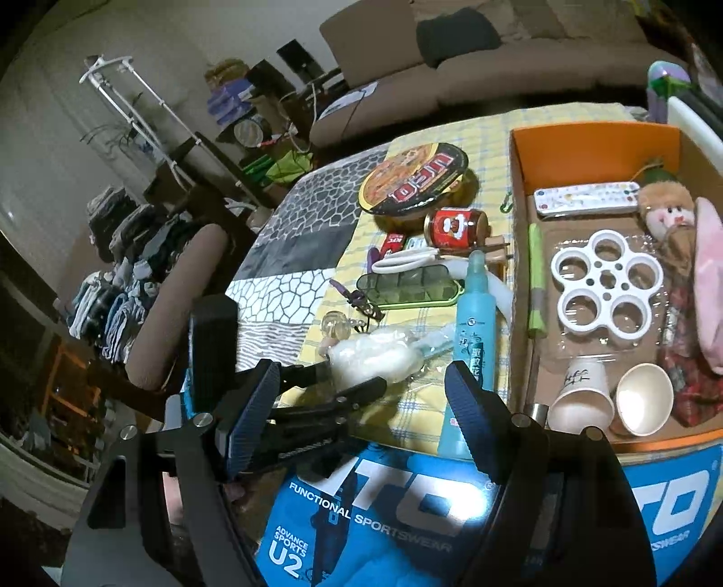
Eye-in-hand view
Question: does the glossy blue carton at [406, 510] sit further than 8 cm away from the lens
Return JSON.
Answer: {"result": true}

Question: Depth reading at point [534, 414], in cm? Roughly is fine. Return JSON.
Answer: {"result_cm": 15}

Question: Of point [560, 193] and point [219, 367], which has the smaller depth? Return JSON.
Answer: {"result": "point [219, 367]"}

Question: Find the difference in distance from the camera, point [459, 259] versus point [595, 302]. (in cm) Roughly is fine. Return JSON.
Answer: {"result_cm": 13}

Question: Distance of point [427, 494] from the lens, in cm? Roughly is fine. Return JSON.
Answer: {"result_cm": 13}

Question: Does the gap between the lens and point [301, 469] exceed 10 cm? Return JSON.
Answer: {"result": true}

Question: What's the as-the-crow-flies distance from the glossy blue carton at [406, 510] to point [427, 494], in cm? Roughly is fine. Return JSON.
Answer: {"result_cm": 2}

